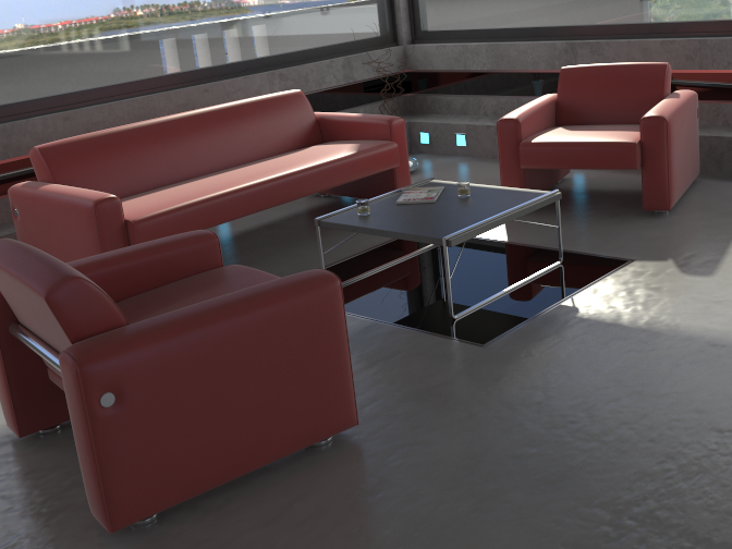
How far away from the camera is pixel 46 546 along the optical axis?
131 inches

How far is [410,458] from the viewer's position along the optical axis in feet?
11.8

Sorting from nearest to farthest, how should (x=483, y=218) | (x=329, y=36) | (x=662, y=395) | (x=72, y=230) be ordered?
(x=662, y=395), (x=483, y=218), (x=72, y=230), (x=329, y=36)

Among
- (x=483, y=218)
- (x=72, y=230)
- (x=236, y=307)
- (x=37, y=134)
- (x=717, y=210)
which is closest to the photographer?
(x=236, y=307)

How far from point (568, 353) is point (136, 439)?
1.99m

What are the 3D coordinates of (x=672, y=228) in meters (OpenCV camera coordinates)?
(1.91, -0.29, 5.94)

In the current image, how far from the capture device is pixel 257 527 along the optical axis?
3.29 m

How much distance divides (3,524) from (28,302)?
30.8 inches

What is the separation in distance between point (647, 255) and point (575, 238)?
0.57 m

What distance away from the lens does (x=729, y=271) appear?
201 inches

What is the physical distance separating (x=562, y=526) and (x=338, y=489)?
81cm

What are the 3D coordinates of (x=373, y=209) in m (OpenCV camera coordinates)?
(0.04, -0.37, 5.48)

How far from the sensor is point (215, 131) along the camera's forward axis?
6.81 metres

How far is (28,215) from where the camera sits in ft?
19.4

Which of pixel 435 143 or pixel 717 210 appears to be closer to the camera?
pixel 717 210

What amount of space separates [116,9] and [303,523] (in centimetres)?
511

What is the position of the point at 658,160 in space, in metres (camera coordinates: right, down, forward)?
(1.87, -0.73, 6.08)

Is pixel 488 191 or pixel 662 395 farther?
pixel 488 191

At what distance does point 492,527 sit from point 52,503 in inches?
63.4

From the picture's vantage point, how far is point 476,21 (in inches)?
348

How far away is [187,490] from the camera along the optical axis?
341cm

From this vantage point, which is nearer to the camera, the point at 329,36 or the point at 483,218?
the point at 483,218

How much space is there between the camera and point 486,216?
16.7ft
